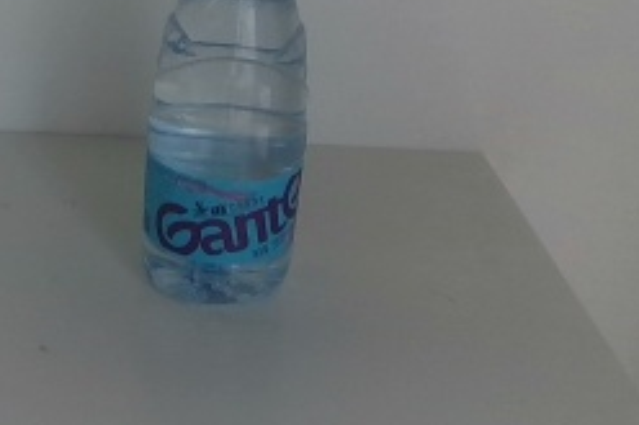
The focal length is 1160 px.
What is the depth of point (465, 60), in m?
0.661
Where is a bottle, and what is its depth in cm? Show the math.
Pixel: (230, 81)
Opposite edges: (155, 94), (304, 102)
Apparent span = √((304 − 155)² + (102 − 94)²) = 149 px
Physical span ≈ 6.2 cm
Distance = focal length × physical span ÷ apparent span = 1160 × 6.2 ÷ 149 = 48.3 cm
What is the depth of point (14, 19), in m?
0.632
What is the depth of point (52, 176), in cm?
61.4
